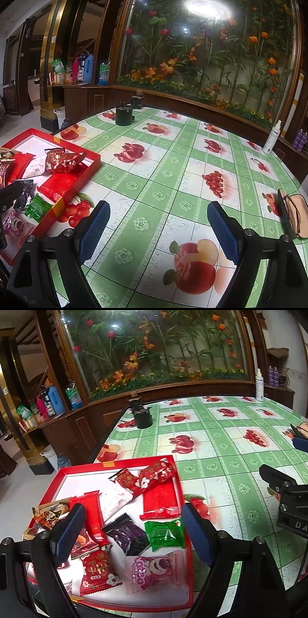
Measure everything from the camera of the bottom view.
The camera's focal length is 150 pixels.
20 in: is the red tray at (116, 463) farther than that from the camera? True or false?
False
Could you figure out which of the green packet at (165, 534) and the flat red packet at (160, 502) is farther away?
The flat red packet sits farther back.
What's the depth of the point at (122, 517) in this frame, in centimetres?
The camera is 20.0 cm from the point at (122, 517).
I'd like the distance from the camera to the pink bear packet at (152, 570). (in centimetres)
Somewhere near 13.0 cm.
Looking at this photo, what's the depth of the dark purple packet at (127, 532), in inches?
Depth: 7.0 in.
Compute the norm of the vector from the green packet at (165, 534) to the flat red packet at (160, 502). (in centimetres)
Close to 5.5 cm.
